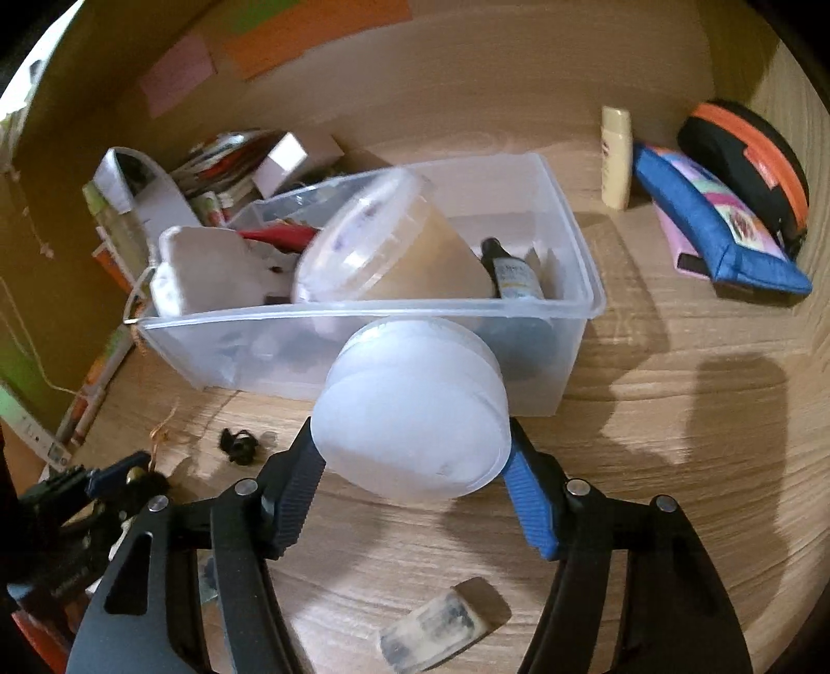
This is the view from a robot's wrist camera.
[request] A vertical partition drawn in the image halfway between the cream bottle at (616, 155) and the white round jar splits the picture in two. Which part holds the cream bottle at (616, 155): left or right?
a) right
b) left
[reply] a
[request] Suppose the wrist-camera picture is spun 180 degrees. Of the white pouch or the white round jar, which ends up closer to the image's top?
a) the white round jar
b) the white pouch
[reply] a
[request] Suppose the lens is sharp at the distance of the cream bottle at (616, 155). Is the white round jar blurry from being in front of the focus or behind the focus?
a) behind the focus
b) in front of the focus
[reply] b
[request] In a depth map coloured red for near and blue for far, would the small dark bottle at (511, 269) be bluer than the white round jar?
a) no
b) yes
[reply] b
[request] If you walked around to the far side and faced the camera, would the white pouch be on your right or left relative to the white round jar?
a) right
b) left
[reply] a
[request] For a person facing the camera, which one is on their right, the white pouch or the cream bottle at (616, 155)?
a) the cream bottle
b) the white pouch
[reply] b
